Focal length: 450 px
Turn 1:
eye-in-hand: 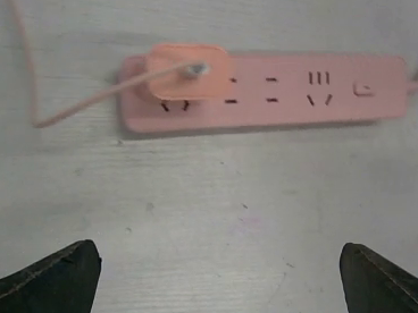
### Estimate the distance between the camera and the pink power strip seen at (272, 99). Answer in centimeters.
Depth: 29.0cm.

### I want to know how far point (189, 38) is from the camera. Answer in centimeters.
That's 30.5cm.

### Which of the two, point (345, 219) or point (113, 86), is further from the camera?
Looks like point (345, 219).

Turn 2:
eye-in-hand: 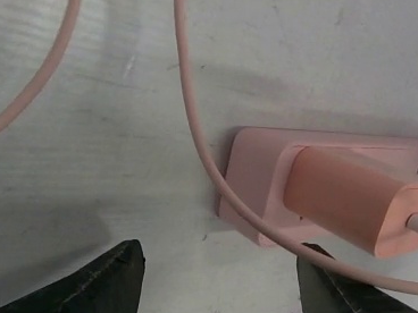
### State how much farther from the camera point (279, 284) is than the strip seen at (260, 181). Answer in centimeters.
About 7.0cm further away.

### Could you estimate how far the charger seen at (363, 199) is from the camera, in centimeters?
That's 14.0cm.

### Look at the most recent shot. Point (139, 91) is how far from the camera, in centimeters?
About 15.1cm.

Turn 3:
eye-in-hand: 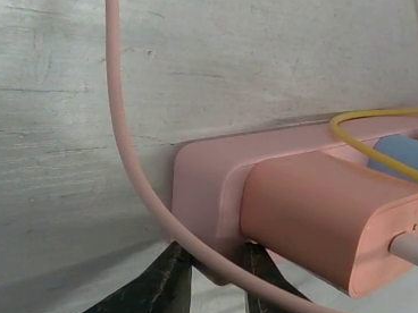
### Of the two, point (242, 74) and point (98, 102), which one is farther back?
Point (242, 74) sits farther back.

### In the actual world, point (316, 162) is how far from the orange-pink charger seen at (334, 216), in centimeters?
Close to 3.2cm.

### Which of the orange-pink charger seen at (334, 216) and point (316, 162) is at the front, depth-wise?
The orange-pink charger seen at (334, 216) is closer to the camera.

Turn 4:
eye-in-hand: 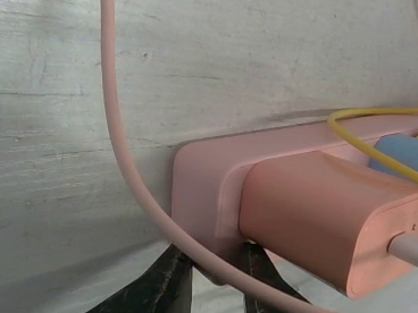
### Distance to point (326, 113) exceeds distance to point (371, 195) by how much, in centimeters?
It's 8.0cm farther away.

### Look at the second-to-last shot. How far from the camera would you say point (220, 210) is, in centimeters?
It's about 13.4cm away.

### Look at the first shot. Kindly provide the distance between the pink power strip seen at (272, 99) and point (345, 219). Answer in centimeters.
About 11.6cm.

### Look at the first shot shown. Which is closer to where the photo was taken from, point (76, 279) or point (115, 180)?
Should be point (76, 279).

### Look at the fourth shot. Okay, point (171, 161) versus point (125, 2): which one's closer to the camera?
The nearer one is point (125, 2).

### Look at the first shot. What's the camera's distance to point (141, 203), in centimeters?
I'd estimate 29.1cm.

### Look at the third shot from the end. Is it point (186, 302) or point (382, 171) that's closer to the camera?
Point (382, 171) is nearer the lens.

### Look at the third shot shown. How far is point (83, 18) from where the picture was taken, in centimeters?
Roughly 11.9cm from the viewpoint.

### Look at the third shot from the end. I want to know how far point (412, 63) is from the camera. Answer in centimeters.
Roughly 26.6cm.

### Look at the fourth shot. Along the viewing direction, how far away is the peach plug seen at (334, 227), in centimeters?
Depth: 11.3cm.

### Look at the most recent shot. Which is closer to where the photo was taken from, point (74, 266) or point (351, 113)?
Point (74, 266), by the look of it.

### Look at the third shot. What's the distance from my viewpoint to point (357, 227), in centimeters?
The depth is 11.0cm.

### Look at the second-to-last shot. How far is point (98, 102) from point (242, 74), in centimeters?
5.5cm or so.

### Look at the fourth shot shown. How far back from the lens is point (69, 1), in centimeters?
It's 11.7cm away.

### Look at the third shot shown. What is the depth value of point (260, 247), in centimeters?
13.8cm, roughly.

